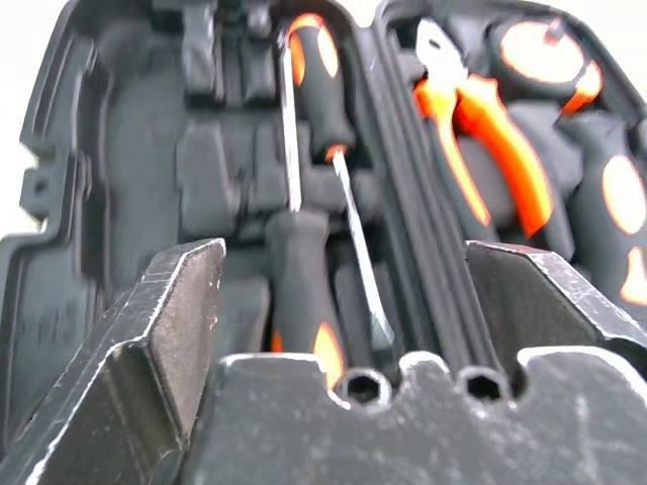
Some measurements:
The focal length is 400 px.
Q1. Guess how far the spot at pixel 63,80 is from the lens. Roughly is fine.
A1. 165 millimetres

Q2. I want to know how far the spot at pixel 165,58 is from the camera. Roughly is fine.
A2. 204 millimetres

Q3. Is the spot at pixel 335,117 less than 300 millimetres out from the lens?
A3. yep

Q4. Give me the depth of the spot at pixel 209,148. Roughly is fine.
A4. 162 millimetres

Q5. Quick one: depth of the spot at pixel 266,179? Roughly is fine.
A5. 160 millimetres

